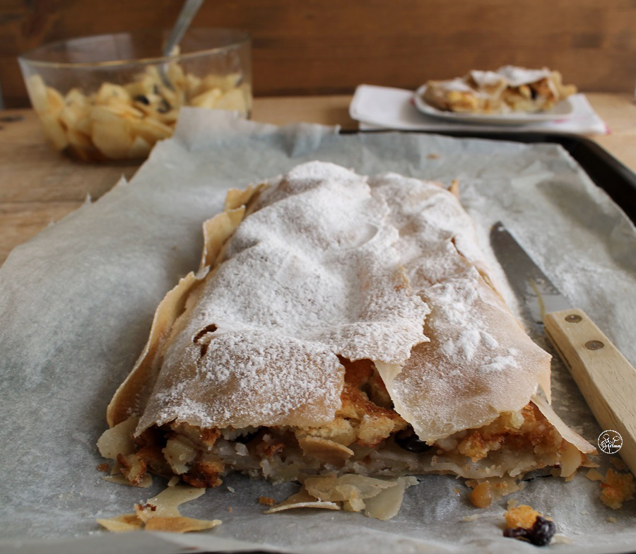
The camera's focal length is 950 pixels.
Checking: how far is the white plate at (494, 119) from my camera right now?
It's about 664 millimetres away.
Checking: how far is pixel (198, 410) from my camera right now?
It's about 383 millimetres away.
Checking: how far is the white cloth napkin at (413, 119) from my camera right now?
It's about 699 millimetres away.
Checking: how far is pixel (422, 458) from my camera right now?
It's about 397 millimetres away.
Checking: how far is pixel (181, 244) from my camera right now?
It's about 533 millimetres away.
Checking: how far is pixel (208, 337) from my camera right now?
It's about 406 millimetres away.
